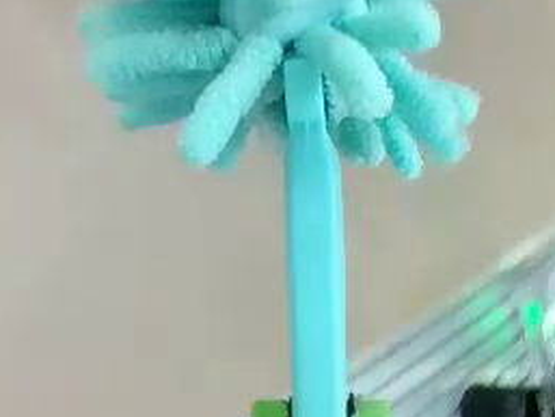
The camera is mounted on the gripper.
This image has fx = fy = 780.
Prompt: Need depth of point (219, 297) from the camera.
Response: Close to 628 millimeters.

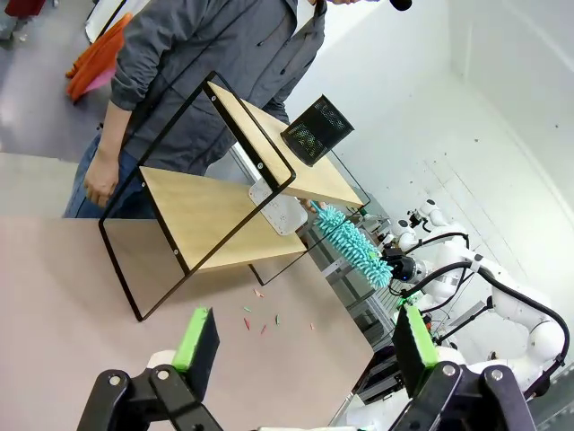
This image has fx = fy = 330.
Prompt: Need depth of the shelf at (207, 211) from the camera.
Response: Close to 569 millimeters.

